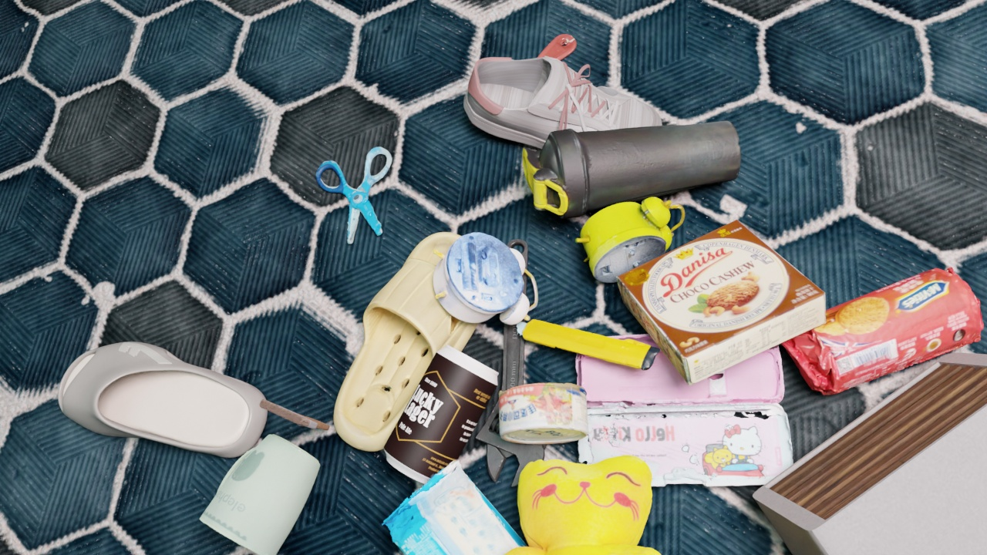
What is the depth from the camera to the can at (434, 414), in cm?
71.4
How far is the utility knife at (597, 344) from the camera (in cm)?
71.8
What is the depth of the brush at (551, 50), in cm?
87.8
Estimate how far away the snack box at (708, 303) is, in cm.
69.3
